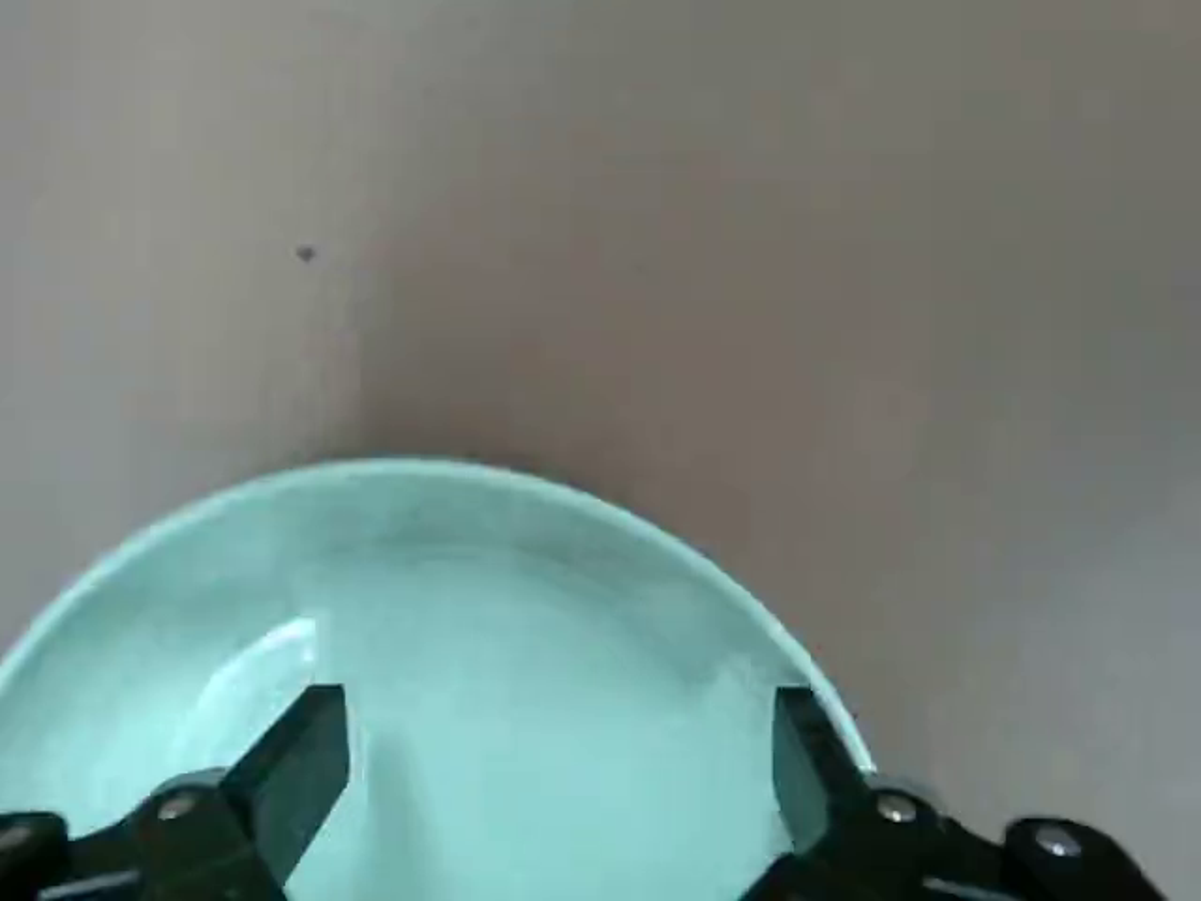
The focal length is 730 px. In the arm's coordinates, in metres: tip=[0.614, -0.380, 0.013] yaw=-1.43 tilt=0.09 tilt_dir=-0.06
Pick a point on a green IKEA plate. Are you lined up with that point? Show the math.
Green IKEA plate: pixel (560, 680)
Going straight down, the gripper lands at: (567, 679)
Offset right in the image ~ -0.001 m
Offset up in the image ~ -0.001 m
Image right, in the arm's axes = (cos(yaw), sin(yaw)) = (cos(-1.43), sin(-1.43)) = (0.140, -0.990)
Image up, in the arm's axes = (-sin(yaw), cos(yaw)) = (0.990, 0.140)
Move = offset right * image right + offset up * image up = -0.001 * (0.140, -0.990) + (-0.001) * (0.990, 0.140) = (-0.001, 0.001) m
Target = tip + move = (0.614, -0.380) + (-0.001, 0.001) = (0.613, -0.379) m
Distance to move = sqrt((-0.001)**2 + 0.001**2) = 0.001 m
Lined up (within 0.02 m)? 0.001 < 0.02, so yes
